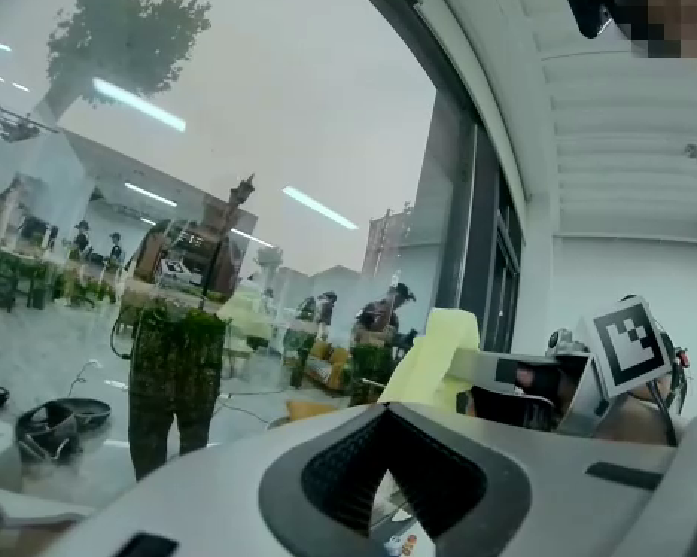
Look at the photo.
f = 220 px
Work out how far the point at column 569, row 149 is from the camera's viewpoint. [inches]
about 46.0 in
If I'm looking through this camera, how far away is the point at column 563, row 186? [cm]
about 152.1 cm
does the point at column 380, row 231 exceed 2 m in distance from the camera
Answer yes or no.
no
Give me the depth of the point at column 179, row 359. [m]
about 0.418 m
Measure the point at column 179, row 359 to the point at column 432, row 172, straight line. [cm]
about 120.0 cm
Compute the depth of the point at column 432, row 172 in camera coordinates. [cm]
about 101.1 cm
